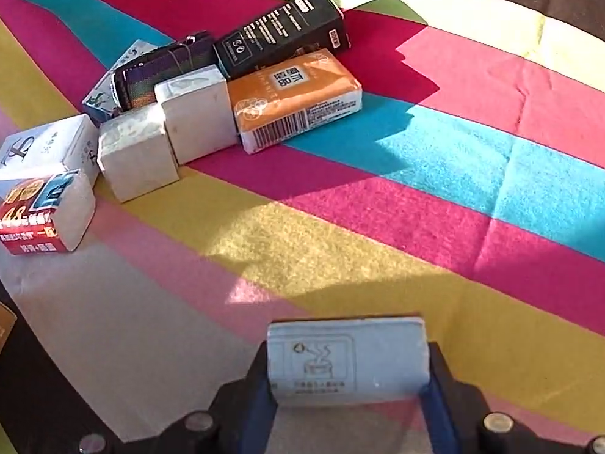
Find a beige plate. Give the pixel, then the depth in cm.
can't see any beige plate
Locate a small pale tissue pack and estimate the distance from the camera (cm).
(345,354), 10.1 cm
